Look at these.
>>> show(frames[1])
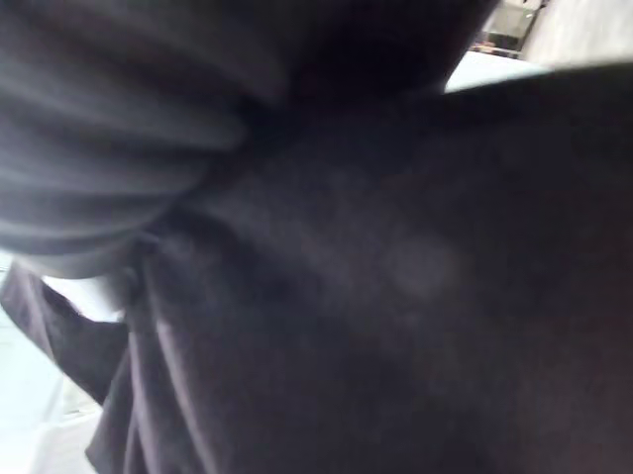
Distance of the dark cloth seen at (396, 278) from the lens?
It's roughly 58 mm from the lens.
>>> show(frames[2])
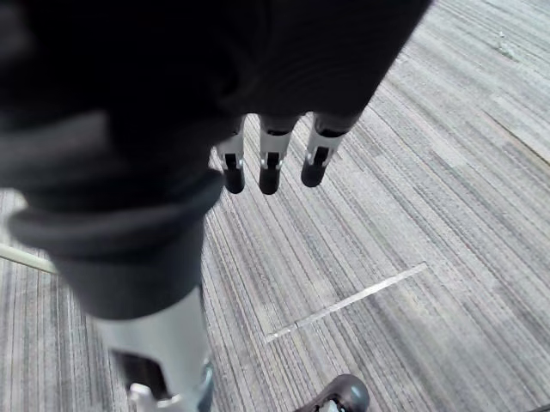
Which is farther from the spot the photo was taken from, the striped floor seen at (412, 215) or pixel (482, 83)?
I think pixel (482, 83).
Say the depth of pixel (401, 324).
The depth is 413 mm.
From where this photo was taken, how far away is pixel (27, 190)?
Maybe 46 mm.
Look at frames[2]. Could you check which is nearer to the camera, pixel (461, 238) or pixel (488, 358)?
Should be pixel (488, 358).
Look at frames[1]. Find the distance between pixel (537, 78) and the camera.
Close to 57 mm.
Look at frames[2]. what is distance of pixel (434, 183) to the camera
Maybe 503 mm.
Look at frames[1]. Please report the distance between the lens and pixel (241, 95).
Approximately 48 mm.
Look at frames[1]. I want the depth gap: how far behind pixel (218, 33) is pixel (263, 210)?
Just about 28 mm.
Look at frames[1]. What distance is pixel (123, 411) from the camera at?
It's roughly 89 mm from the lens.
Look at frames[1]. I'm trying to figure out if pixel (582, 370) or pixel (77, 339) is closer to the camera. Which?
I'd say pixel (582, 370).
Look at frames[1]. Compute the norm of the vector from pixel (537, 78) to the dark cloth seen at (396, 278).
That's roughly 45 mm.
